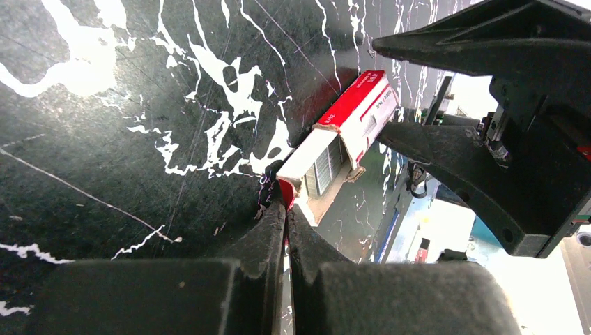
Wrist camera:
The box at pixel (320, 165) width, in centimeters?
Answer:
3.1
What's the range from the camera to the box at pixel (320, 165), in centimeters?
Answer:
15.1
